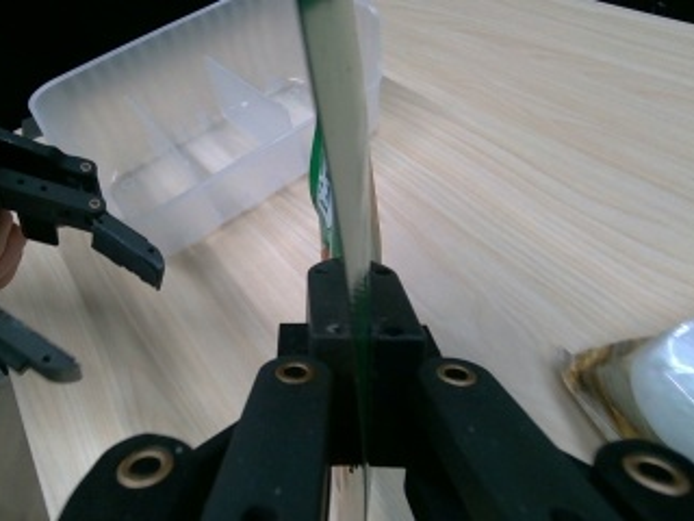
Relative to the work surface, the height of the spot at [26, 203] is 11.7 centimeters.
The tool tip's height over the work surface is 15.1 centimeters.
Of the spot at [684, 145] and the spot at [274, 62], the spot at [274, 62] is higher.
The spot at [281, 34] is 5.1 centimeters above the work surface.
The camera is 24.1 centimeters above the work surface.
